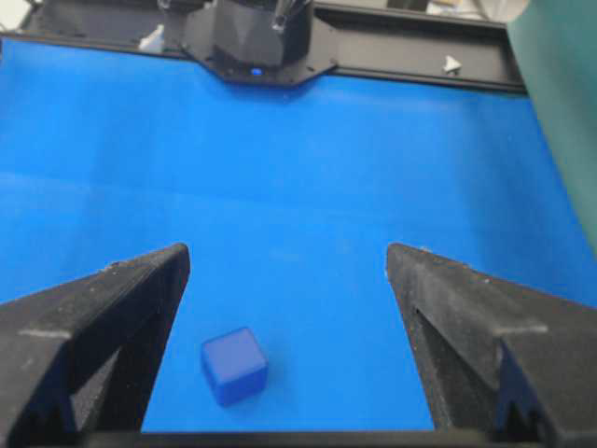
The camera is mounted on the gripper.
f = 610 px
- the blue block grip opening (inches): 2
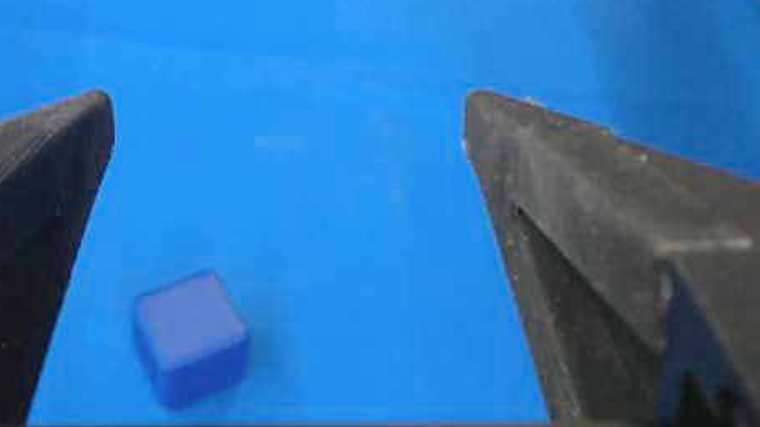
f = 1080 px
- the block grip opening (inches): 2
